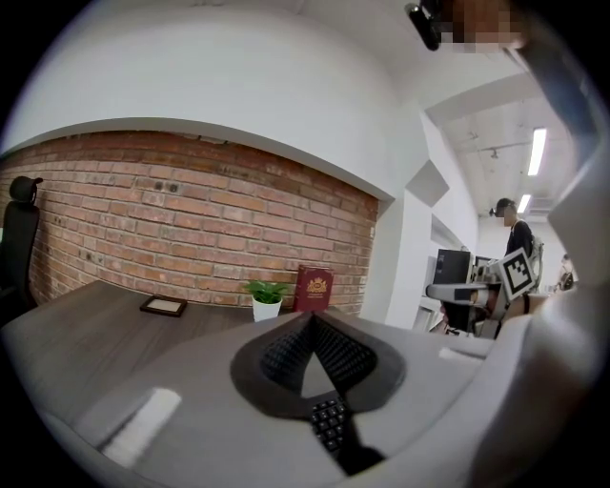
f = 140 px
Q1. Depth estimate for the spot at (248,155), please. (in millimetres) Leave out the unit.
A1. 529

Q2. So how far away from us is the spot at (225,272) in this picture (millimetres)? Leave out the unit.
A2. 522

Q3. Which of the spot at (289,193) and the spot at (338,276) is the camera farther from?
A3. spot at (338,276)

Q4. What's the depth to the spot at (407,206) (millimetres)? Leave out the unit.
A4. 705

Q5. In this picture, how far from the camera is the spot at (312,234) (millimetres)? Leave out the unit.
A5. 673

